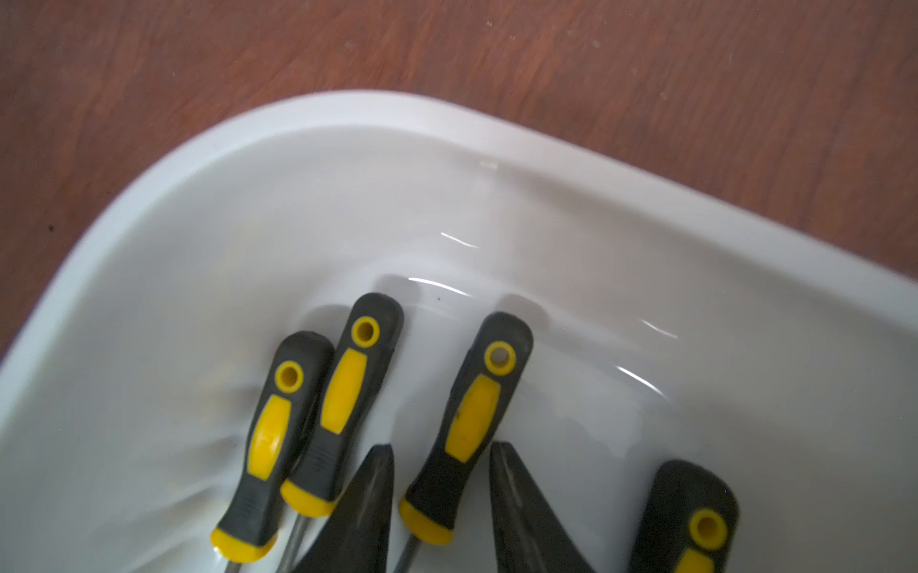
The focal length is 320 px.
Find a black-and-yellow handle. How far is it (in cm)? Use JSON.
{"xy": [244, 538], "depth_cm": 8.8}
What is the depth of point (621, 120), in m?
0.114
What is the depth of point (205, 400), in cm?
8.5
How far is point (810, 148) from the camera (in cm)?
10.8
